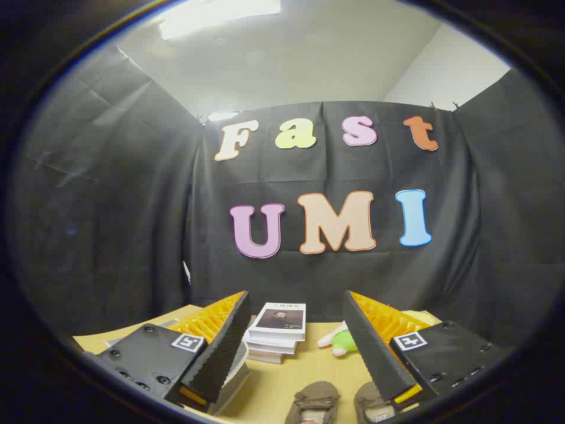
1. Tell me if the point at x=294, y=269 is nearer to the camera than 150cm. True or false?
True.
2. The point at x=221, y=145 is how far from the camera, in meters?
About 1.174m.
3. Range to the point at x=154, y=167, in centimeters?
About 86.5cm.
